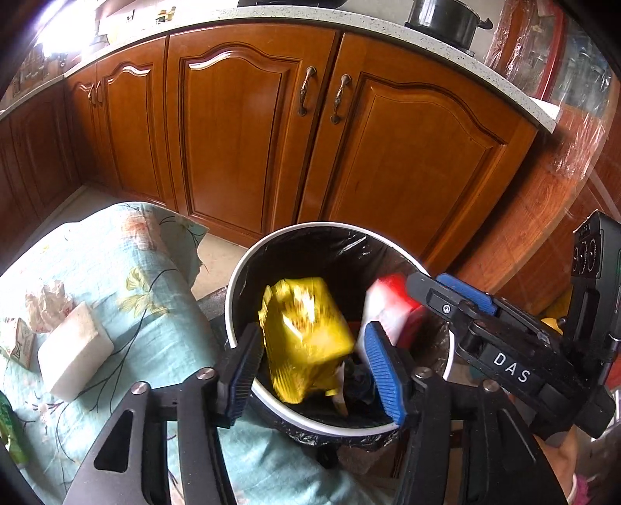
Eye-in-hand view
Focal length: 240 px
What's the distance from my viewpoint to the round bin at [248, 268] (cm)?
Looks like 20.4 cm.
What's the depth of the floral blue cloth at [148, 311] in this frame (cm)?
That's 17.8 cm.
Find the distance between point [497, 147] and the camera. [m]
Maybe 0.363 m.
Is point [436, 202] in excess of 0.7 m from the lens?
nope
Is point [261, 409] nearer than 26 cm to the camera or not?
yep
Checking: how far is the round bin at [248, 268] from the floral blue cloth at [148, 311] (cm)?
10.3 cm
